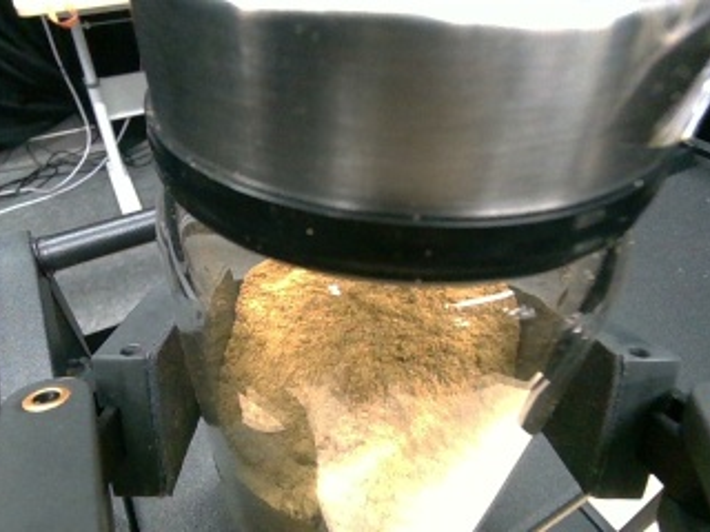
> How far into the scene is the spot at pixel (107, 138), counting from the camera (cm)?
It's about 157.6 cm away.
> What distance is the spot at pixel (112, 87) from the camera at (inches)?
60.6 in.
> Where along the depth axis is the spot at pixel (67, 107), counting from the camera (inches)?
Somewhere near 67.4 in.
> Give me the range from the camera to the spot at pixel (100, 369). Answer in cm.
That's 7.0 cm.
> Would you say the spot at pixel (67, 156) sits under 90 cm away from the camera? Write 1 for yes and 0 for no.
0
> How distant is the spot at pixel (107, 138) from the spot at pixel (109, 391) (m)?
Close to 1.769 m.
